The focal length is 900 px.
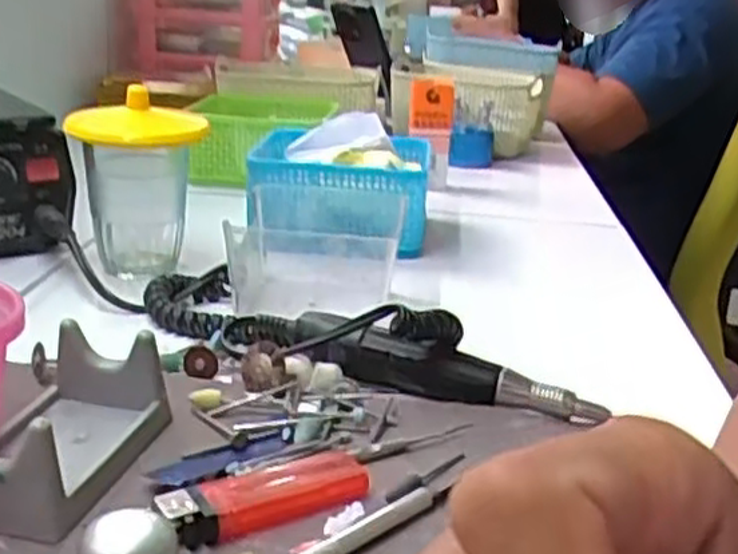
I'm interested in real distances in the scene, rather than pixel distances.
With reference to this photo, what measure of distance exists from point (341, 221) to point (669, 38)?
2.588 ft

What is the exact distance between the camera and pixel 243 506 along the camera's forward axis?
0.32 m

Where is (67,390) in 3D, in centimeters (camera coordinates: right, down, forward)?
(-13.2, 4.9, 39.6)

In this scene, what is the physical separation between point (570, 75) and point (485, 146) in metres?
0.32

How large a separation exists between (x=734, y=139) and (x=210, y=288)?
0.96 m

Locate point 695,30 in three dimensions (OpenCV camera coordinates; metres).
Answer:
(0.462, -0.348, 1.270)

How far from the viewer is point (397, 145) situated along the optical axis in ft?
2.35

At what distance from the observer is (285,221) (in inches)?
23.64

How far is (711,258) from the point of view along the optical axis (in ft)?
4.30

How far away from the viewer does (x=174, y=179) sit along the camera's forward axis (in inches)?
21.58

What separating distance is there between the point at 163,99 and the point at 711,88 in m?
0.77

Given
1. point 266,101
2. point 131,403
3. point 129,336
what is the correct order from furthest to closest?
point 266,101 → point 129,336 → point 131,403

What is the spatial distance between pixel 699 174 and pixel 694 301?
0.624ft

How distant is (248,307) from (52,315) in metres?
0.11

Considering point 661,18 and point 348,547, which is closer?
point 348,547

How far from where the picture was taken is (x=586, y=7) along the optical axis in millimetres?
1440

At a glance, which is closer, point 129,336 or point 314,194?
point 129,336

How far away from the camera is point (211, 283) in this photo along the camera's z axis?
537mm

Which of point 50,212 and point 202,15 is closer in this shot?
point 50,212

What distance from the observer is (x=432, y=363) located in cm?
42.5

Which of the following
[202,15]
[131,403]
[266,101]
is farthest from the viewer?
[202,15]

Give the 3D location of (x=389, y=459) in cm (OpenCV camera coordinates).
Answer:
(0.9, 7.5, 37.0)

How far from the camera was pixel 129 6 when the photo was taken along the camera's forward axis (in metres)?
1.15
